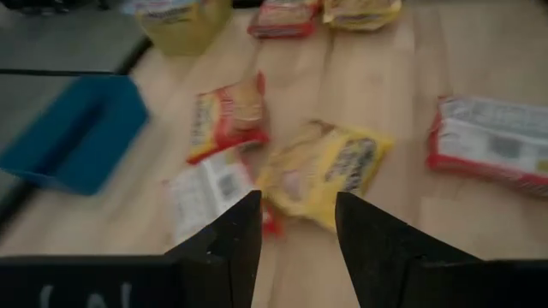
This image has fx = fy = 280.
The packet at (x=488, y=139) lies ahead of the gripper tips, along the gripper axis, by 7.5 in.
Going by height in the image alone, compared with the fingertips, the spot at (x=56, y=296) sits lower.
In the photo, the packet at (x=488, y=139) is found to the right of the gripper.
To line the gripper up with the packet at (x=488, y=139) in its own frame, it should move 8.7 in to the right and 1.1 in down.
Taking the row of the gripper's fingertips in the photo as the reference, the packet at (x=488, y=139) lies above it.
